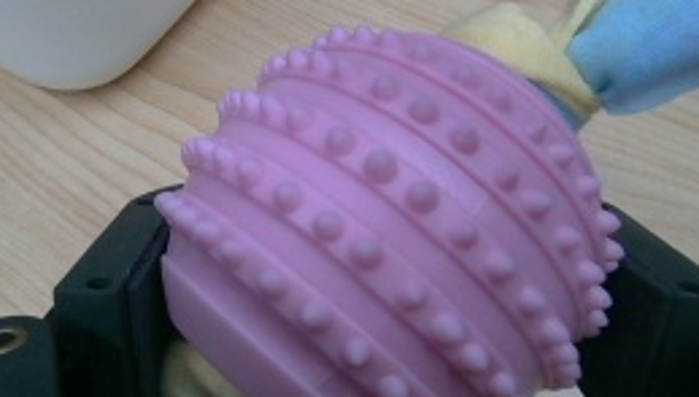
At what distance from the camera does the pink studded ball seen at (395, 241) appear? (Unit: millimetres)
Around 61 millimeters.
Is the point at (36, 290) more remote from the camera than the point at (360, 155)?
yes
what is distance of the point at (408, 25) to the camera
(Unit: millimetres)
242 millimeters from the camera.
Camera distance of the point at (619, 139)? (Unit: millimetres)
About 219 millimeters.
